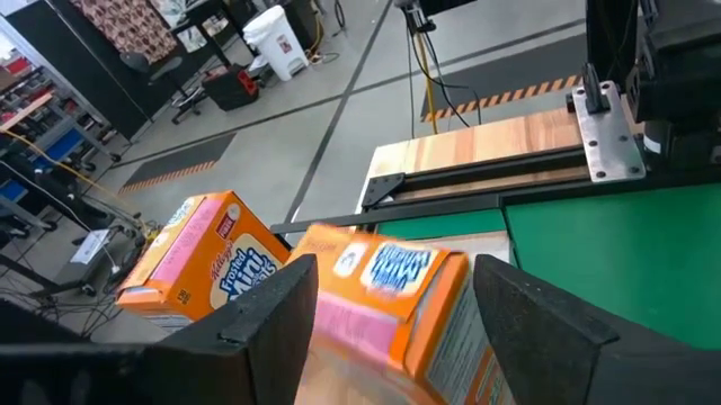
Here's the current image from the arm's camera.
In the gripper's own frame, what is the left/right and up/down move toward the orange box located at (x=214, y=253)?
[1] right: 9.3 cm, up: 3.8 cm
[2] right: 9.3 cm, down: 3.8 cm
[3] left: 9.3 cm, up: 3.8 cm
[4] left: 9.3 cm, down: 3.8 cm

[4] left: 9.3 cm, down: 3.8 cm

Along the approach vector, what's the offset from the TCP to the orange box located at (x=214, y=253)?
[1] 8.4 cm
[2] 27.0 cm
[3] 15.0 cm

[1] 8.4 cm

